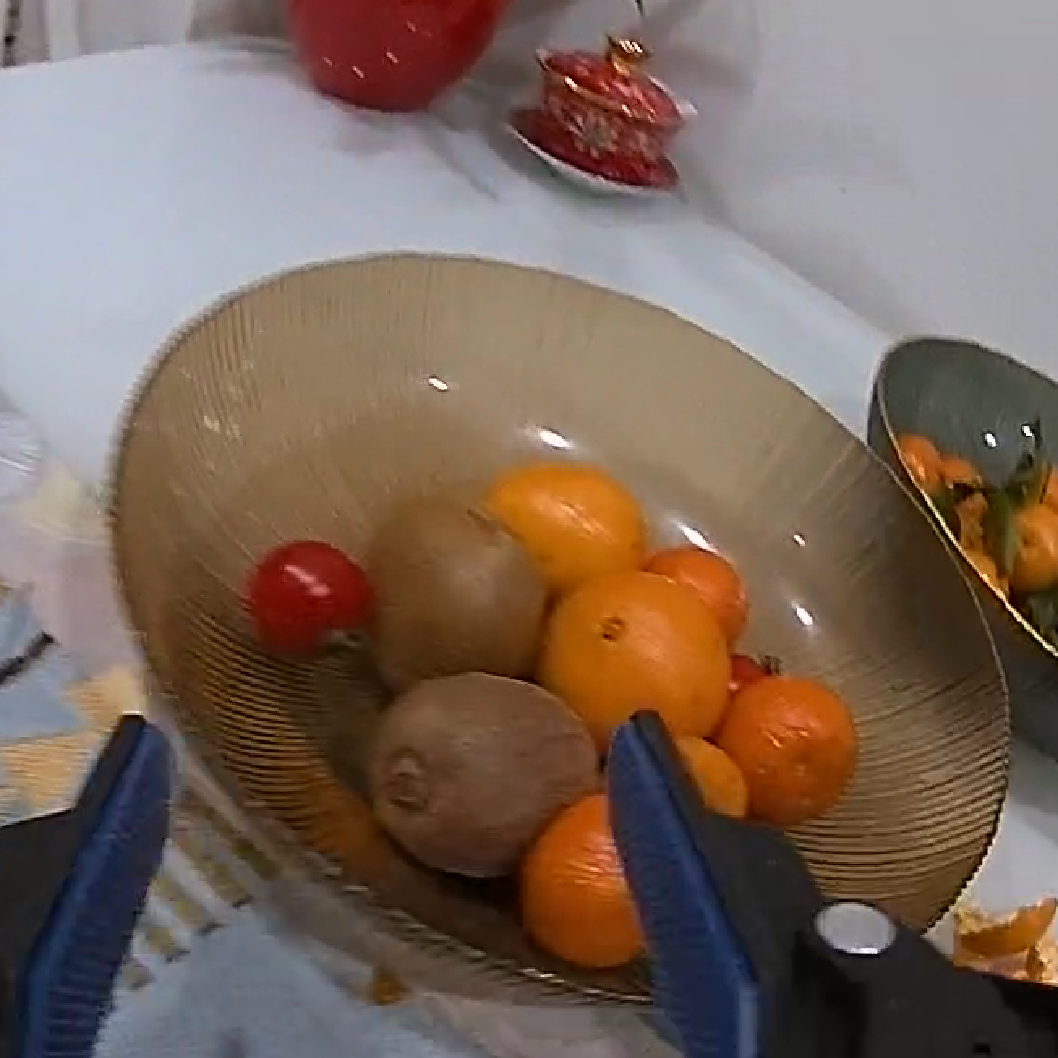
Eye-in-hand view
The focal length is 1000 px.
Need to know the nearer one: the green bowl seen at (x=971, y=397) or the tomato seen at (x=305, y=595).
The tomato
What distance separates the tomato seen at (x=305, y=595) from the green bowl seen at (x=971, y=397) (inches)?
15 in
